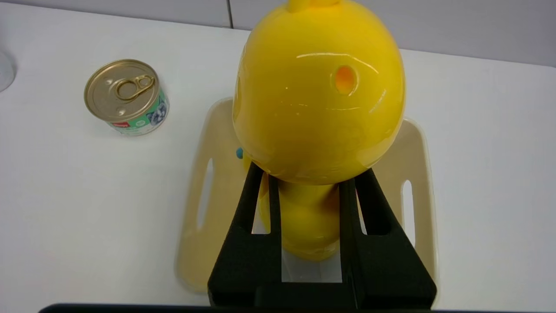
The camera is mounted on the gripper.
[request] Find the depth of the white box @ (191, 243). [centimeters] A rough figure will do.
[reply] Roughly 25 cm
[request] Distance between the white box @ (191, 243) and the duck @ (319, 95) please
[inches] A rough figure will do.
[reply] Roughly 9 in
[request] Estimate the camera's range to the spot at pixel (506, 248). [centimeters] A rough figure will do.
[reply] Roughly 26 cm
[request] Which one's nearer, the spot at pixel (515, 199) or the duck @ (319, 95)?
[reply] The duck @ (319, 95)
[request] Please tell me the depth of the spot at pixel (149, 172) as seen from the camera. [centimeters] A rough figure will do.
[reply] Roughly 28 cm
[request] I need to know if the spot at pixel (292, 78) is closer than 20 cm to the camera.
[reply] Yes
